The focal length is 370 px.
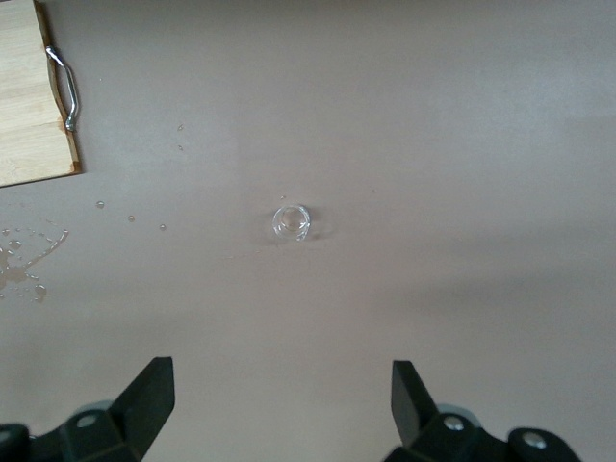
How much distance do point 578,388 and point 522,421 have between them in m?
0.100

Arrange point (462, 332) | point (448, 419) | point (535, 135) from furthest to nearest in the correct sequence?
point (462, 332)
point (535, 135)
point (448, 419)

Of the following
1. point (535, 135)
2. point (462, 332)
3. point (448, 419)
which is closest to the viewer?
point (448, 419)

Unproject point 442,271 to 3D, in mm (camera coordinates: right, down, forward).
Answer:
(198, 59, 558)

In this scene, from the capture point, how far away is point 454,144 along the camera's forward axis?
530 mm

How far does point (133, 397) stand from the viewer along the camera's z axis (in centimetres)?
11.9

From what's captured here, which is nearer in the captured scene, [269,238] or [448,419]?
[448,419]

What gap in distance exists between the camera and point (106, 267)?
0.582 m

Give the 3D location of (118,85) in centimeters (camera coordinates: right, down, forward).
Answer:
(-28.0, -21.5, 53.9)

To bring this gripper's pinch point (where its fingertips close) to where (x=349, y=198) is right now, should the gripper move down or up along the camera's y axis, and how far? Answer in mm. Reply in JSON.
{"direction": "up", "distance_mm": 109}

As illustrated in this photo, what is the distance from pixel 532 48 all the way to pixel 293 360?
57.1 centimetres

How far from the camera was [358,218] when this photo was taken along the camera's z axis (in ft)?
1.811

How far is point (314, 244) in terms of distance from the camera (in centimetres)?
56.1

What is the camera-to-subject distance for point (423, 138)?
531 mm

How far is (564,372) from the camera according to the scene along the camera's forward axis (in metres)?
0.571

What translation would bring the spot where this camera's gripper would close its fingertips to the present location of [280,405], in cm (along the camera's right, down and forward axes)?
(-3.8, 22.2, 43.9)

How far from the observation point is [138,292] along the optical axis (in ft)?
1.920

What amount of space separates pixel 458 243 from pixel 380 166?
163 millimetres

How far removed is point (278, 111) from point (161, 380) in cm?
45.8

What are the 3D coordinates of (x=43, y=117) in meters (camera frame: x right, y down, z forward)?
(-0.387, -0.167, 0.535)

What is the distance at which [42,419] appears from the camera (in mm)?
627

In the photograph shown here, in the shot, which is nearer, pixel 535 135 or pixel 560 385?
pixel 535 135

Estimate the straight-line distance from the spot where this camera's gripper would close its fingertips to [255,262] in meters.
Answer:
0.412

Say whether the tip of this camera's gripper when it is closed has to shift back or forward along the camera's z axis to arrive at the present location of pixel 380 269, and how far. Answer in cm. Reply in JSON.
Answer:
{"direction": "forward", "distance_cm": 39.8}

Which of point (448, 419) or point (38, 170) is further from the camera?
point (38, 170)

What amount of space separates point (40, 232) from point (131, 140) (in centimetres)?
21.0

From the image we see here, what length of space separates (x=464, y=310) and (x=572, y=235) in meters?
0.190
